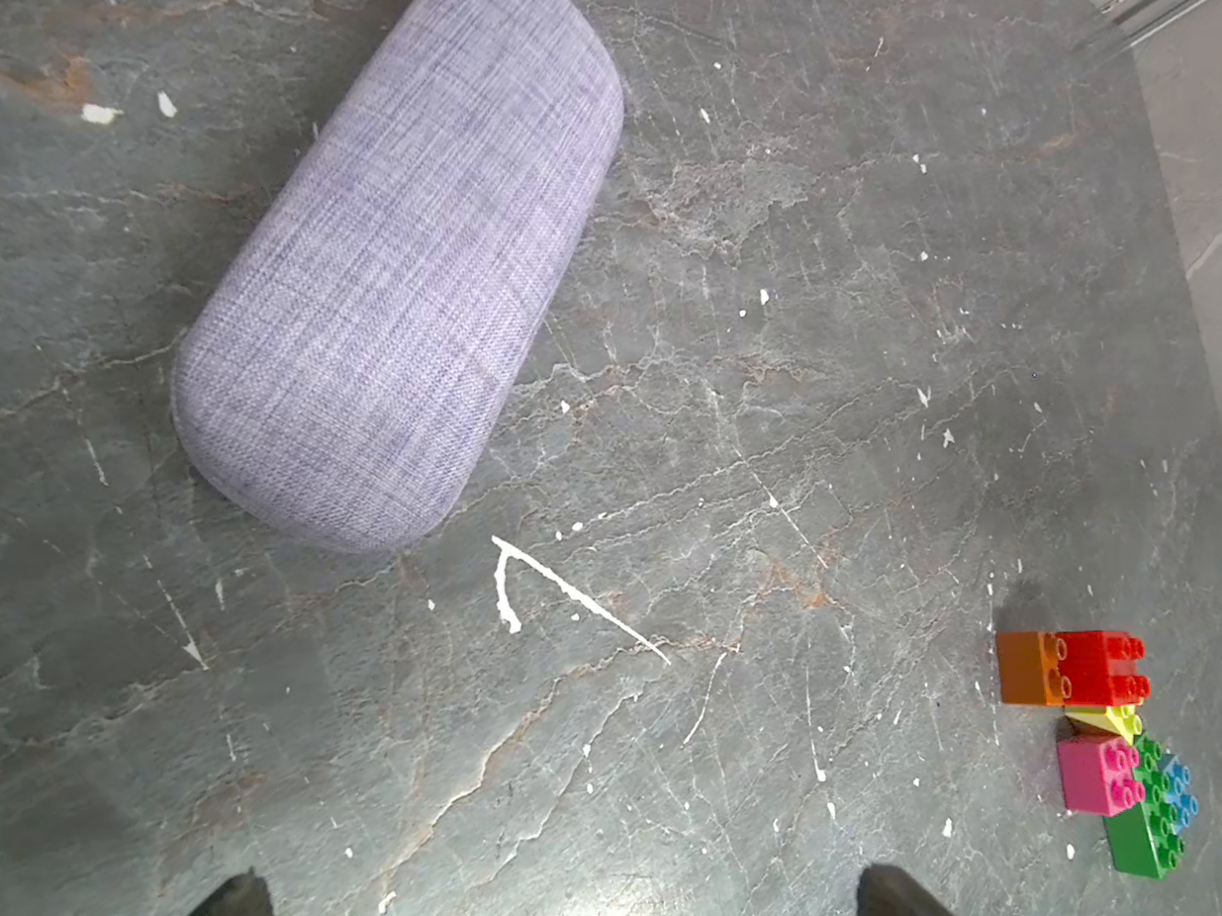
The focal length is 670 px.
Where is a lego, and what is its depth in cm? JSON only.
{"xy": [1097, 762], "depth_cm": 32.5}
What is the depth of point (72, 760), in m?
0.126
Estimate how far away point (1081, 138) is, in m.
0.498
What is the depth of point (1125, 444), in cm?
45.7
